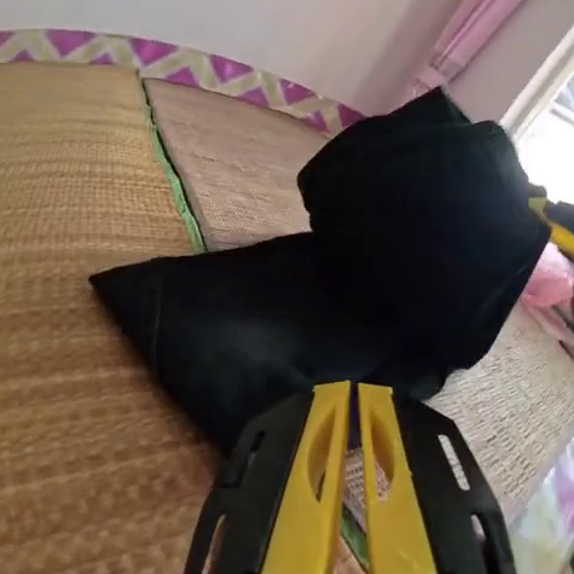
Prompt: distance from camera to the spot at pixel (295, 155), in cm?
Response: Maybe 146.3 cm.

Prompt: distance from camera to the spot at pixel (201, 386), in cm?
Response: Maybe 30.4 cm.

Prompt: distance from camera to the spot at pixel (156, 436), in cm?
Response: Maybe 26.8 cm.

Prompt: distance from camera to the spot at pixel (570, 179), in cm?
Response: Maybe 187.6 cm.

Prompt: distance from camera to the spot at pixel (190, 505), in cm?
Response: Maybe 22.7 cm.

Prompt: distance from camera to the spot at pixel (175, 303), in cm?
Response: Maybe 38.2 cm.

